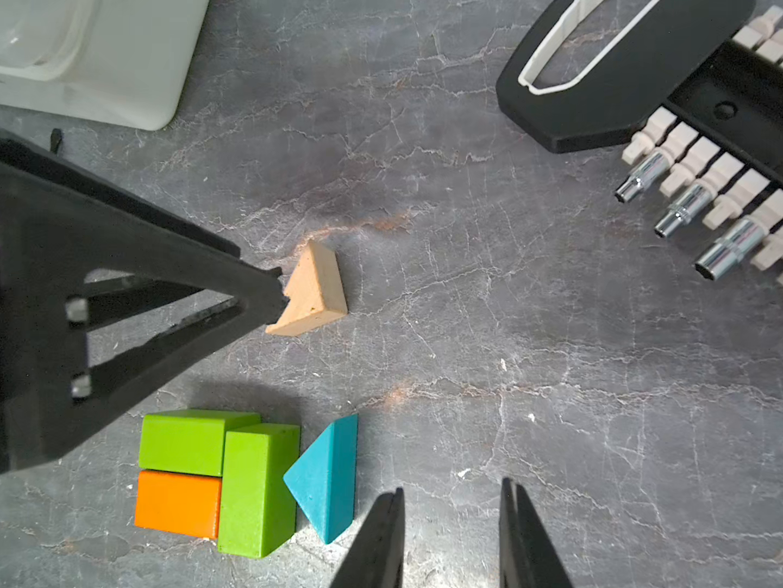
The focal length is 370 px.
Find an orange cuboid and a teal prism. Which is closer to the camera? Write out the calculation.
Orange cuboid: pixel (176, 503), depth ≈ 21.4 cm
Teal prism: pixel (324, 481), depth ≈ 19.4 cm
Depths: 19.4 < 21.4
Answer: teal prism
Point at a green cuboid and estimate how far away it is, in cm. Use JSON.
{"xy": [258, 489], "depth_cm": 20.3}
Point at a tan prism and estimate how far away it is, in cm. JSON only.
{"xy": [313, 295], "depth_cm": 21.2}
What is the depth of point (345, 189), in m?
0.246
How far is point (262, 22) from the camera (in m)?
0.281
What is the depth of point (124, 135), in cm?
30.2
